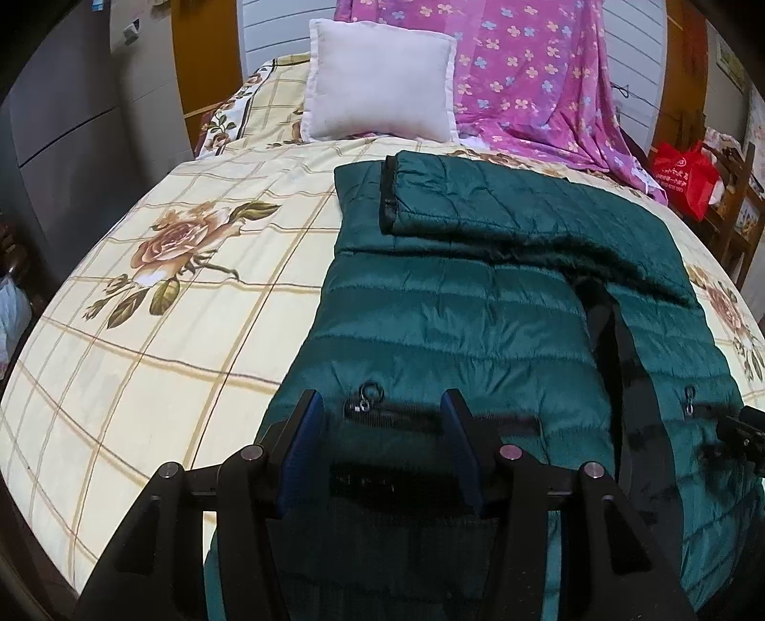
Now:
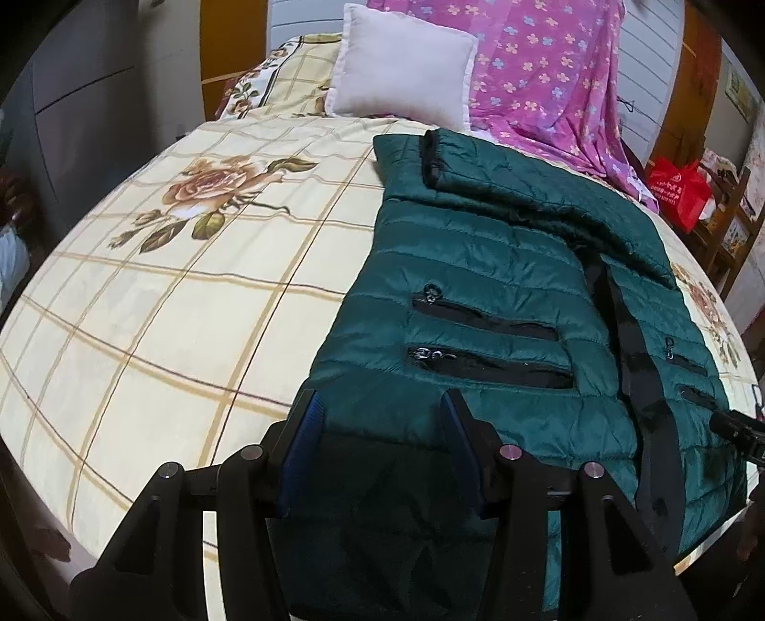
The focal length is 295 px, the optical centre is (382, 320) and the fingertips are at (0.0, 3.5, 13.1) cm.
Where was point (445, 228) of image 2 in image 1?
[401, 288]
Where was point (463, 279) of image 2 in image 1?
[416, 363]
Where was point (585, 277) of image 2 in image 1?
[587, 324]
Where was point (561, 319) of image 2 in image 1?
[546, 405]
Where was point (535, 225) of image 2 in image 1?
[522, 261]
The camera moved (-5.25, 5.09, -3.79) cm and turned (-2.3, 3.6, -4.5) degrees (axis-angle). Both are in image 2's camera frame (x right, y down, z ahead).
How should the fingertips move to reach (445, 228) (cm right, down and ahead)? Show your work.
Same point in image 1: (401, 288)
Lens distortion: small
Corrected for the turn = (401, 288) rotated by (2.3, -3.6, 4.5) degrees = (385, 277)
Disparity in x = 385 − 445 = -60 px
Pixels from centre = 385 − 382 = 3 px
Depth = (focal length × move right − pixels from centre × move ahead) / disparity = (295 × (-5.25) − 3 × (-3.79)) / (-60) = (-1548.75 − (-11.37)) / (-60) = -1537.38 / (-60) = 25.6 cm
Right of the camera ≈ 5.7 cm
Down from the camera ≈ -8.4 cm
From the fingertips = (right, down, depth) − fingertips = (5.7, -8.4, 25.6) − (0.0, 3.5, 13.1) = (5.7, -11.9, 12.5) cm
If I closed now, would that point be between the fingertips? no
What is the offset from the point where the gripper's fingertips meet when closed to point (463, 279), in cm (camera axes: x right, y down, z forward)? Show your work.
Same point in image 1: (416, 363)
Lens distortion: small
Corrected for the turn = (416, 363) rotated by (2.3, -3.6, 4.5) degrees = (394, 353)
Disparity in y = 353 − 279 = 74 px
Pixels from centre = 353 − 320 = 33 px
Depth = (focal length × move down − pixels from centre × move ahead) / disparity = (295 × 5.09 − 33 × (-3.79)) / 74 = (1501.55 − (-125.07)) / 74 = 1626.62 / 74 = 22.0 cm
Right of the camera ≈ 6.2 cm
Down from the camera ≈ -3.2 cm
From the fingertips = (right, down, depth) − fingertips = (6.2, -3.2, 22.0) − (0.0, 3.5, 13.1) = (6.2, -6.7, 8.9) cm
If I closed now, would that point be between the fingertips? no
